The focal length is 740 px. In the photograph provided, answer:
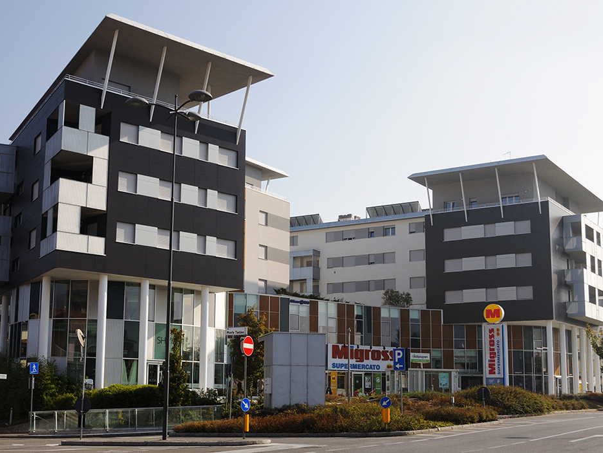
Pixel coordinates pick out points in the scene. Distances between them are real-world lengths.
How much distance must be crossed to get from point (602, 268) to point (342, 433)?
2317 inches

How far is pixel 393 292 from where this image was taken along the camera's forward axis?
7557cm

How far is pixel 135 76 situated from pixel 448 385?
41299mm

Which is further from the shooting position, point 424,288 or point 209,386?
point 424,288

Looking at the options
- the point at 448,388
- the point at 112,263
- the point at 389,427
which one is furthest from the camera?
the point at 448,388

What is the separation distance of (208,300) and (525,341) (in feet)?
116

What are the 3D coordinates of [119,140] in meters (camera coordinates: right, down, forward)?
(-10.60, -5.00, 42.55)

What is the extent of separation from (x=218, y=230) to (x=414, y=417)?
20.2 metres

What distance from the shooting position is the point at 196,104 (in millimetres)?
52034

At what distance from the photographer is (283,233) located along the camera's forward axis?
70314 millimetres

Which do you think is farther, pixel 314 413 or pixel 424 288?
pixel 424 288

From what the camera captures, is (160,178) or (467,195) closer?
(160,178)

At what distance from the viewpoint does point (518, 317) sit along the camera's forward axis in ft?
224

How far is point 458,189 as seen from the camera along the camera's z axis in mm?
76346

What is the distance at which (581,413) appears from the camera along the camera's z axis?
51.0m

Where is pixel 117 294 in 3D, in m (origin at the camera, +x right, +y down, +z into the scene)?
(-10.75, 3.96, 42.70)

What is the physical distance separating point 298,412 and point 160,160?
20073 millimetres

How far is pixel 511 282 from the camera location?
68.7m

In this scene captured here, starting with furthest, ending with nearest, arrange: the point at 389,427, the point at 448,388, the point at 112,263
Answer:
1. the point at 448,388
2. the point at 112,263
3. the point at 389,427

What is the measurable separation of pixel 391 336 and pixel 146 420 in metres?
36.6

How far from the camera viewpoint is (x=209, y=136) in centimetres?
4689

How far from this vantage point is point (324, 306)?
203 feet

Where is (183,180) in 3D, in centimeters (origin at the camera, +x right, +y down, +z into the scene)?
(-725, -283, 4485)
